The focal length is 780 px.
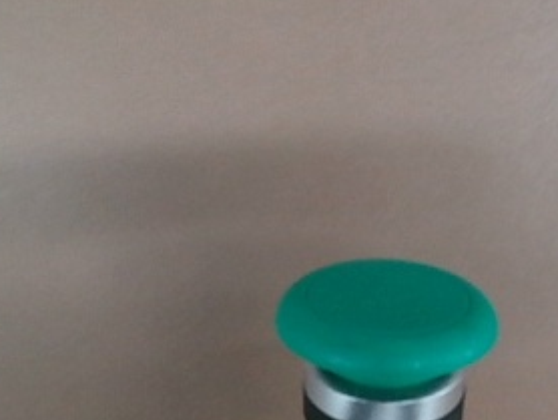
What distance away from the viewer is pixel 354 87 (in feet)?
0.896

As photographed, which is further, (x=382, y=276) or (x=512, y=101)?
(x=512, y=101)

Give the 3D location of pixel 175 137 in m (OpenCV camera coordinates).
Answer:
(-0.035, -0.025, 0.289)

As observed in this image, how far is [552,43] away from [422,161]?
60mm

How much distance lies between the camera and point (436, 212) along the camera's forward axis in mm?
271

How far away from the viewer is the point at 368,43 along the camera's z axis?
27.1 cm

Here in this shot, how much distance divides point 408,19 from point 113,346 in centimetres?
16.0

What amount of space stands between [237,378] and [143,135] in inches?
3.70

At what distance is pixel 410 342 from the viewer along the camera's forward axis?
12.7 cm

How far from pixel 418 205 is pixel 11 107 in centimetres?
14.9

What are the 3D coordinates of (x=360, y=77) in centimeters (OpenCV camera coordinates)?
(2.9, -4.5, 27.2)

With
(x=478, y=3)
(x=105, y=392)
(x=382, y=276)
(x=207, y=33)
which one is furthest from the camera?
(x=105, y=392)

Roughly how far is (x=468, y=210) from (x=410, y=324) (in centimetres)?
14.5

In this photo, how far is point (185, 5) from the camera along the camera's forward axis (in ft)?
0.929

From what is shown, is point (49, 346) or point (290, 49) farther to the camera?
point (49, 346)

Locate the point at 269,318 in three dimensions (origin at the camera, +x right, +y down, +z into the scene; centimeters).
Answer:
(-0.3, 4.0, 28.8)

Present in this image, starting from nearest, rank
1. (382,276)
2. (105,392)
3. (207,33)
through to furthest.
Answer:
(382,276) → (207,33) → (105,392)

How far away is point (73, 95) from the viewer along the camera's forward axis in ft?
0.968

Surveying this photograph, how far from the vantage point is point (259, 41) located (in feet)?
0.915

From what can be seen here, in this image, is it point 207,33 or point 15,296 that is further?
point 15,296

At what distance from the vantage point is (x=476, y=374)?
10.79 inches

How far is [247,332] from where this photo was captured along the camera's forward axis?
0.953ft

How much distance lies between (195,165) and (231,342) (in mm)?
65
